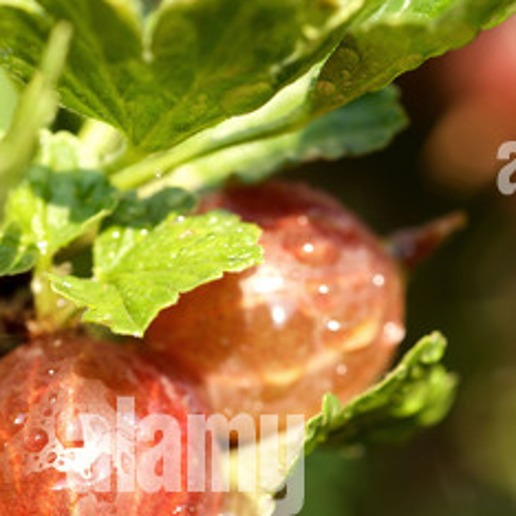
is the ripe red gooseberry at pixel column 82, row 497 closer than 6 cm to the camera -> no
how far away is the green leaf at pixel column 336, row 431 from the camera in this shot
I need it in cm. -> 14.4
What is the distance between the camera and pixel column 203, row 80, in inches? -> 5.0
